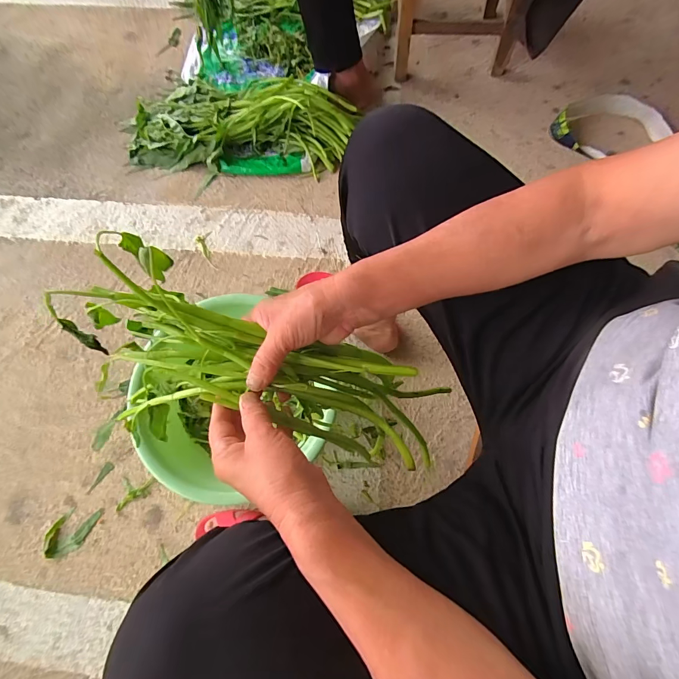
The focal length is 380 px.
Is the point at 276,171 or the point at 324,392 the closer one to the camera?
the point at 324,392

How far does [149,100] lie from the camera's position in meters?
0.91

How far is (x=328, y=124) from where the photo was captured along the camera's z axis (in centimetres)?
85.8

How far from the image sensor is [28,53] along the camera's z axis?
973 millimetres

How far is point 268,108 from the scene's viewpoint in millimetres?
836

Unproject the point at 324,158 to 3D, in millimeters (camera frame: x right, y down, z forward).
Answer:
(-35, -432, 897)

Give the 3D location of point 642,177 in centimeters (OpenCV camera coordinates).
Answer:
(20.8, -11.1, 25.7)

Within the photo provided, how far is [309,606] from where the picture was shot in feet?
0.86

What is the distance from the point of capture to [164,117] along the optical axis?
85.3cm

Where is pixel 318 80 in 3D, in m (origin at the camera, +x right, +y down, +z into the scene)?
(-0.048, -0.610, 0.886)

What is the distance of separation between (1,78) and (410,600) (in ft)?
4.62

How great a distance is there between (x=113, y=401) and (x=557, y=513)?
2.517ft

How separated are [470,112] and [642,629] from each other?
1.07 m

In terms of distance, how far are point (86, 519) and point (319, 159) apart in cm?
88.4

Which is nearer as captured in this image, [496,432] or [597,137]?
[496,432]

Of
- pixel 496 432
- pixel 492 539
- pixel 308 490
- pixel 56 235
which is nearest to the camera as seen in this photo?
pixel 308 490

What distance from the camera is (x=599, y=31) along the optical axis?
101.9 centimetres

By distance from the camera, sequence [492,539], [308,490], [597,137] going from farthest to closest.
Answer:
1. [597,137]
2. [492,539]
3. [308,490]

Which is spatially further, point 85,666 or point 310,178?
point 310,178

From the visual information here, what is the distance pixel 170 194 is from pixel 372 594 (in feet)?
3.01

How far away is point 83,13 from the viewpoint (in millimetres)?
1001

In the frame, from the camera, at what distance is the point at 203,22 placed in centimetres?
90.5

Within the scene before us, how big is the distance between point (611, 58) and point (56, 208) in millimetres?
1451
